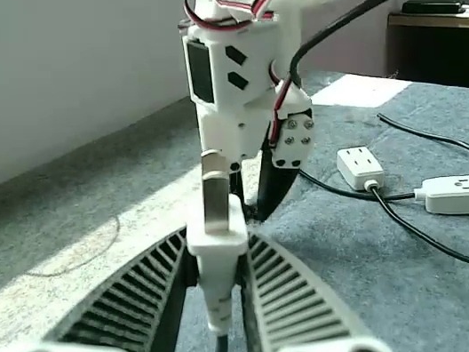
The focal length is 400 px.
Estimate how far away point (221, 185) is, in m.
0.104
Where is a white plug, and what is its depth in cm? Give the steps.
Pixel: (359, 166)
Edges: (340, 171), (380, 165)
Apparent size = √((380 − 340)² + (171 − 165)²) = 40 px
True size ≈ 3.7 cm
Depth = focal length × true size ÷ apparent size = 400 × 3.7 ÷ 40 = 37.0 cm
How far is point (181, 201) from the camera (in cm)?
38.1
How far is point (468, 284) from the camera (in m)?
0.261
